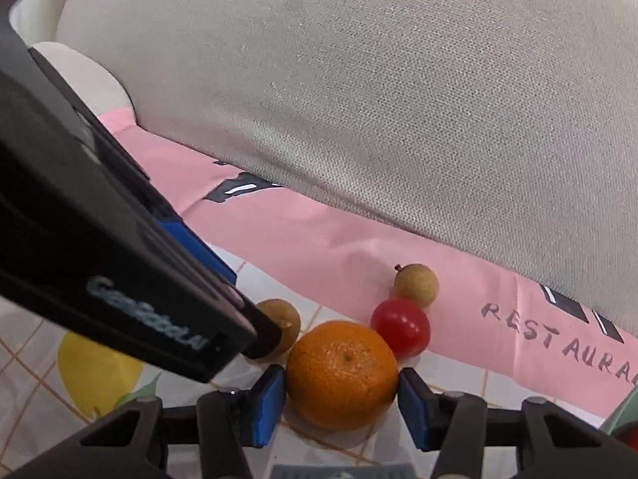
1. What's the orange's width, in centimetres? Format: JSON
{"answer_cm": 4.1}
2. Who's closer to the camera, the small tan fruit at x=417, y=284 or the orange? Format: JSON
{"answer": "orange"}
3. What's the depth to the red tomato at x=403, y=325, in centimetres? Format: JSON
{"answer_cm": 18.2}
